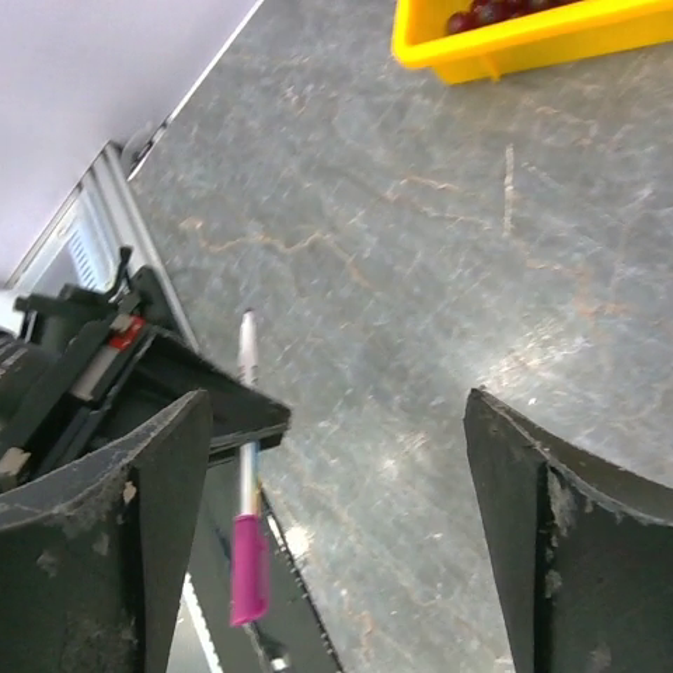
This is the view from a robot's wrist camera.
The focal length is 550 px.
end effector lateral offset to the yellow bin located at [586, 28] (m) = 0.157 right
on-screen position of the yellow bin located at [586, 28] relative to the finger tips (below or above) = above
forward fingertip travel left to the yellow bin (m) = 0.282
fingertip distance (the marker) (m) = 0.123
